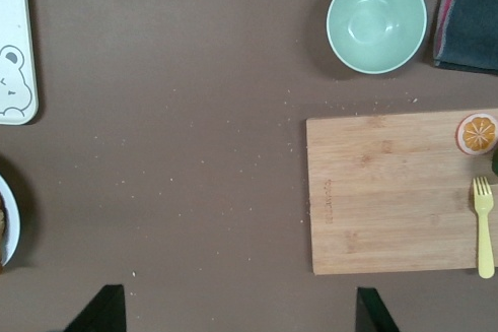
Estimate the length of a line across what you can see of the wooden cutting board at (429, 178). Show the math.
True size ≈ 23.6 cm
Edge pixels: (427, 112), (434, 270)
Apparent size = √((434 − 427)² + (270 − 112)²) = 158 px
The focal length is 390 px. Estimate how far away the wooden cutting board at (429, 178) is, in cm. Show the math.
Depth = focal length × true size ÷ apparent size = 390 × 23.6 ÷ 158 = 58.3 cm
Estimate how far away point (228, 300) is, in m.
0.627
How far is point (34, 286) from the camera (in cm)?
63.9
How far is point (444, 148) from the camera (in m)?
0.538
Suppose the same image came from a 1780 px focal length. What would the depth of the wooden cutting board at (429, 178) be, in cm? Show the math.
Depth = focal length × true size ÷ apparent size = 1780 × 23.6 ÷ 158 = 265.9 cm
